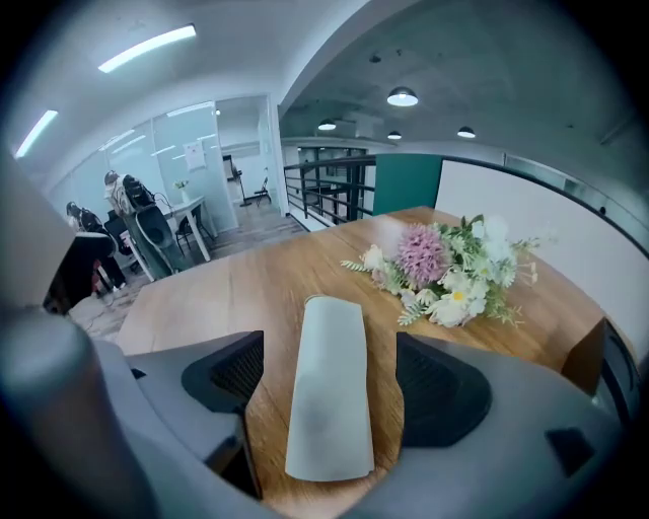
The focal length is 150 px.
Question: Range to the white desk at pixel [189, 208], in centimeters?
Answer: 141.0 centimeters

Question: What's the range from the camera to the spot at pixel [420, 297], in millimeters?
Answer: 165 millimeters

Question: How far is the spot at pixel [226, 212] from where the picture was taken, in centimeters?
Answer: 247.4 centimeters

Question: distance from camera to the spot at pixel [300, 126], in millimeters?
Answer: 3772 millimeters

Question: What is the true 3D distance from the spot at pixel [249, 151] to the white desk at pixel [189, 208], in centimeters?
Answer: 371.8 centimeters

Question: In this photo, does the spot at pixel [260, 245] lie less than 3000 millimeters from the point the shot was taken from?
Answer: yes

